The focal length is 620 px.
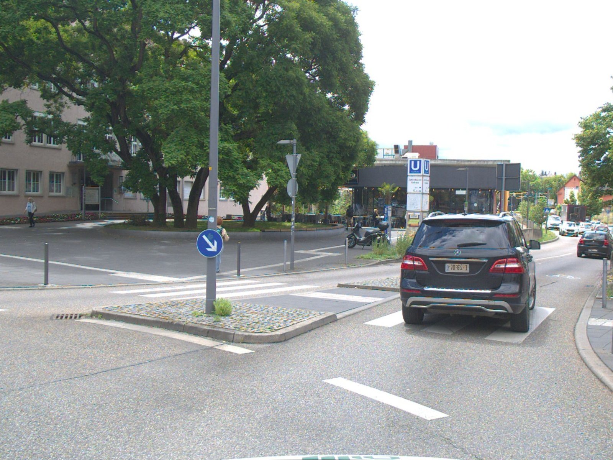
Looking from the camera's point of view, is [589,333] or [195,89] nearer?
[589,333]

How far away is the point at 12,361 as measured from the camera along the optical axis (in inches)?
269

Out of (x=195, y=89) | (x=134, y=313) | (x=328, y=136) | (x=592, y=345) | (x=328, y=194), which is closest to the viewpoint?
(x=592, y=345)

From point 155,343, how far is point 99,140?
22817 mm

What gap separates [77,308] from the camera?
11038 mm

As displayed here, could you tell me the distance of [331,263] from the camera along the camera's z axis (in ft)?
74.5

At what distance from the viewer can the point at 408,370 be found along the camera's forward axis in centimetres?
671

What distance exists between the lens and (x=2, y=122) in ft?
88.5

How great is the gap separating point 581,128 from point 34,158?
3624 centimetres

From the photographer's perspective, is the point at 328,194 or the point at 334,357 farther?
the point at 328,194

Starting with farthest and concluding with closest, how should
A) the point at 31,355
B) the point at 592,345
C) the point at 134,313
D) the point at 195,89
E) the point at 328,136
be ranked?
the point at 328,136
the point at 195,89
the point at 134,313
the point at 592,345
the point at 31,355

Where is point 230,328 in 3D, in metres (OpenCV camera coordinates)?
(-1.06, 1.31, 8.64)

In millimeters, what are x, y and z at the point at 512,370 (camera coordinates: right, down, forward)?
(2282, 1489, 6824)

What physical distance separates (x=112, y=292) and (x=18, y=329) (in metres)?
4.92

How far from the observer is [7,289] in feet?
44.7

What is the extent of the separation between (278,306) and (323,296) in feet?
6.40

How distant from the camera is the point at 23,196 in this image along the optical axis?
41.3m

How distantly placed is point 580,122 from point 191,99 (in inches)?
567

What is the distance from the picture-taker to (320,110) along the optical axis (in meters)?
29.0

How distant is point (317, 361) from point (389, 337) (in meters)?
1.90

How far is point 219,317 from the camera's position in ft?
29.4

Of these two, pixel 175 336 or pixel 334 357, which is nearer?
pixel 334 357

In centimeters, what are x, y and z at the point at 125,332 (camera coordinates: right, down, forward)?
(-252, 136, 867)
